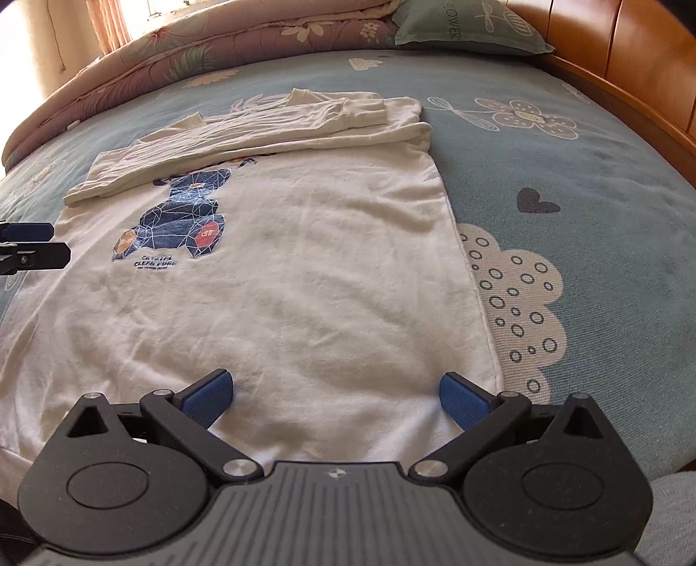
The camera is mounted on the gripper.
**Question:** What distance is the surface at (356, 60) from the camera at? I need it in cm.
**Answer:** approx. 57.5 centimeters

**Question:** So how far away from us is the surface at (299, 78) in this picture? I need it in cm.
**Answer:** approx. 49.3 centimeters

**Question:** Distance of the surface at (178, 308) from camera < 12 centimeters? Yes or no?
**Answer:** no

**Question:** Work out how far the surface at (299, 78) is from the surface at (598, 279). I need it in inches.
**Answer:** approx. 22.3 inches

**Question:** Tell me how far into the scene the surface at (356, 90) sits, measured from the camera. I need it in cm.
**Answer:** approx. 41.7 centimeters

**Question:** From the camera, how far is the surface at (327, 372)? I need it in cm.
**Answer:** approx. 15.3 centimeters

